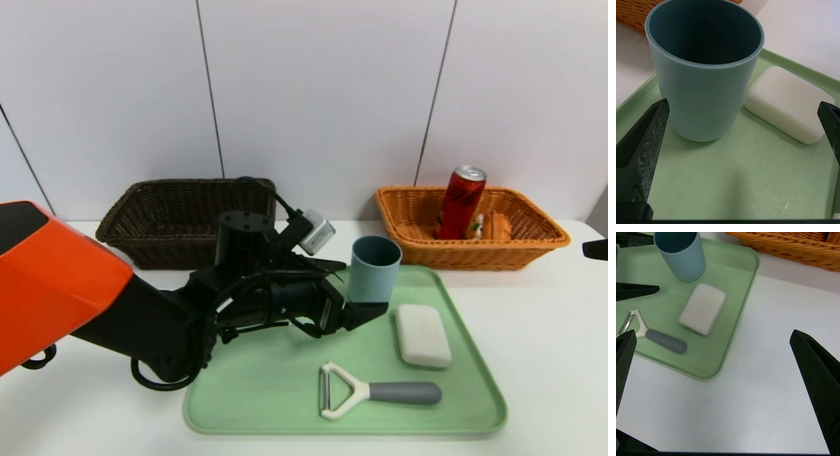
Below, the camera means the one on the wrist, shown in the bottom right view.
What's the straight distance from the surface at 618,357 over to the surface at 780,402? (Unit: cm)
about 31.2 cm

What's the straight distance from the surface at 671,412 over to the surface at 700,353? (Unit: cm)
about 11.8 cm

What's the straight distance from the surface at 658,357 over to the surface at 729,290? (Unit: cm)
about 18.6 cm

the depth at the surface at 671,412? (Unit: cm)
about 35.1 cm

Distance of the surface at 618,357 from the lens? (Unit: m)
about 0.086 m

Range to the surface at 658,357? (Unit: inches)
about 14.6 in

